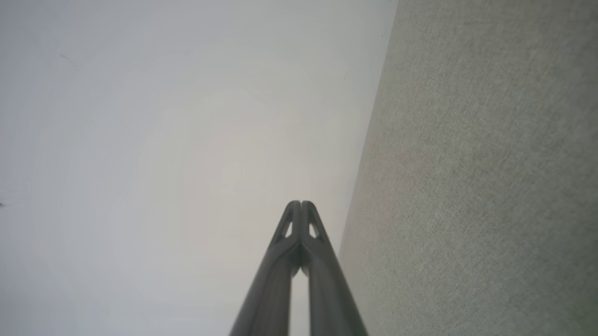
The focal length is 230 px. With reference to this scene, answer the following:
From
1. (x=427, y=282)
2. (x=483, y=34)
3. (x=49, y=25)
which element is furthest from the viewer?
(x=49, y=25)

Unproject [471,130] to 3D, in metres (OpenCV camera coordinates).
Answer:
(0.123, -0.026, 0.160)

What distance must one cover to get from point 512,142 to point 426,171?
0.289 ft

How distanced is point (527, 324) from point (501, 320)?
0.018 meters

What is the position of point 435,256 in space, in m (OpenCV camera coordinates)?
(0.121, 0.078, 0.201)

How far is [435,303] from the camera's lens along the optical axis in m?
0.201

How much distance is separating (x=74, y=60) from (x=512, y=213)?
2.204 ft

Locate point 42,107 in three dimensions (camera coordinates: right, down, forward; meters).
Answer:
(-0.528, -0.126, 0.447)

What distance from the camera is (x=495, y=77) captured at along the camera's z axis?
5.49 inches

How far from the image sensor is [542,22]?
4.32 inches

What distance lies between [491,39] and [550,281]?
0.145 meters

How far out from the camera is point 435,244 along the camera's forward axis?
7.90 inches

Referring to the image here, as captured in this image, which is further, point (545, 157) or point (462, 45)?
point (462, 45)

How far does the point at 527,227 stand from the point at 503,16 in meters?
0.126

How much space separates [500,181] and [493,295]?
74 millimetres

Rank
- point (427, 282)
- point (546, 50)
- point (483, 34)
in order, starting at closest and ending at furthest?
point (546, 50) < point (483, 34) < point (427, 282)

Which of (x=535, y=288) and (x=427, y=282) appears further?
(x=427, y=282)

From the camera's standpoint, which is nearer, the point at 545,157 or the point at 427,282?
the point at 545,157

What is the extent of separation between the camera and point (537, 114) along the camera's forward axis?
11.5 centimetres

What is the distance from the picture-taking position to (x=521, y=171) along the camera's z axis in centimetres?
12.4

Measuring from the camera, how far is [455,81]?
0.176 metres

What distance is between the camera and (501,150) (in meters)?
0.137

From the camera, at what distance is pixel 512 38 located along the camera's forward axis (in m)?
0.127
